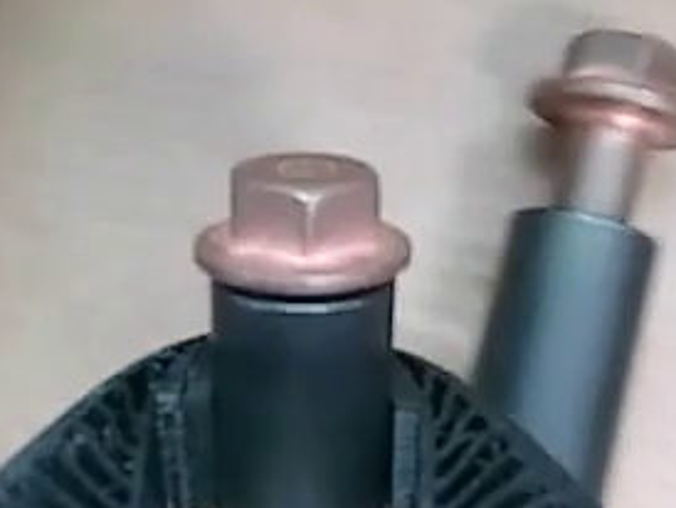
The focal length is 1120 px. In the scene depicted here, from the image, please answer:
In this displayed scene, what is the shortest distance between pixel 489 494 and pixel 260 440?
0.083 feet

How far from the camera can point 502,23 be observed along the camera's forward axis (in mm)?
156

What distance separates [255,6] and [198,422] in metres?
0.066

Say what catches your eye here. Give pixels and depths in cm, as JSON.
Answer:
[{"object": "cardboard box", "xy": [129, 92], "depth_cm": 16.0}]

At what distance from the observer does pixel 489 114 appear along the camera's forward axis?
154mm

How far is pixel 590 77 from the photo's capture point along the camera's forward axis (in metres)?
0.134

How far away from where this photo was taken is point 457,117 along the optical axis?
0.155 meters

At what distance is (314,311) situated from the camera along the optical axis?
111 mm

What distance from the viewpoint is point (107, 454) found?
0.109m

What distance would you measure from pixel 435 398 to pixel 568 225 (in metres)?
0.028

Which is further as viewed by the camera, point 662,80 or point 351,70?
point 351,70

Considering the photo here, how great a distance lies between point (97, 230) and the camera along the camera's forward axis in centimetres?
15.8

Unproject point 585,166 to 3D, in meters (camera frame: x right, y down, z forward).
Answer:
(0.030, -0.011, 0.136)

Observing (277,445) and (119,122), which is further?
(119,122)

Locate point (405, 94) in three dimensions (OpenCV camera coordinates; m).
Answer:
(0.009, -0.022, 0.156)

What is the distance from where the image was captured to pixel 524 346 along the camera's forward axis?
0.133 m

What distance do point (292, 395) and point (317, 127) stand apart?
53mm

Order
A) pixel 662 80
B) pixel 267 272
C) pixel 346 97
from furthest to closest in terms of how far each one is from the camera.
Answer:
pixel 346 97 → pixel 662 80 → pixel 267 272
